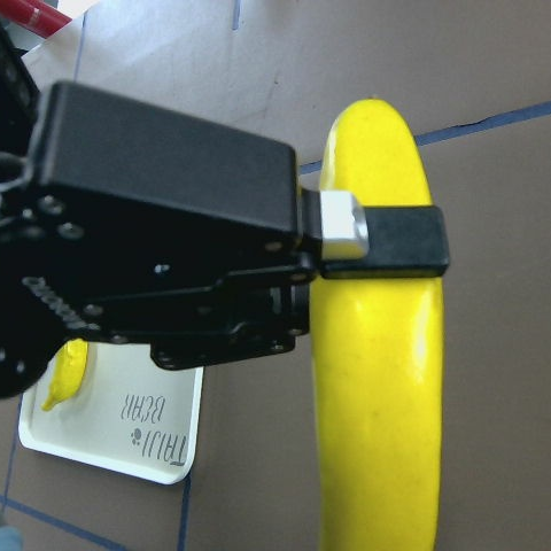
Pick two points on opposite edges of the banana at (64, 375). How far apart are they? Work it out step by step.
Real size ≈ 3.5 cm
Edges: (54, 372), (81, 380)
Size in pixels = √((81 − 54)² + (380 − 372)²) = 28 px
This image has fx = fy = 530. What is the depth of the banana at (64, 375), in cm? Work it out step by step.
Distance from the camera = focal length × real size / size in pixels = 530 × 3.5 / 28 = 66.2 cm
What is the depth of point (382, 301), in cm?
14.7
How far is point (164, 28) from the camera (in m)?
0.74
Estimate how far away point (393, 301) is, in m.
0.15
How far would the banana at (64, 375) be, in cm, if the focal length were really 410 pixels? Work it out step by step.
Distance from the camera = focal length × real size / size in pixels = 410 × 3.5 / 28 = 51.2 cm
